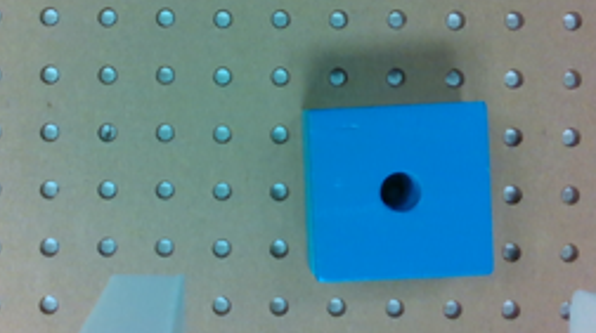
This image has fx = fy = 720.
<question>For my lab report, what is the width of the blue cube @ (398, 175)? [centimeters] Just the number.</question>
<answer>9.1</answer>
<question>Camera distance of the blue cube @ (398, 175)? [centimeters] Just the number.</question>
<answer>38.3</answer>
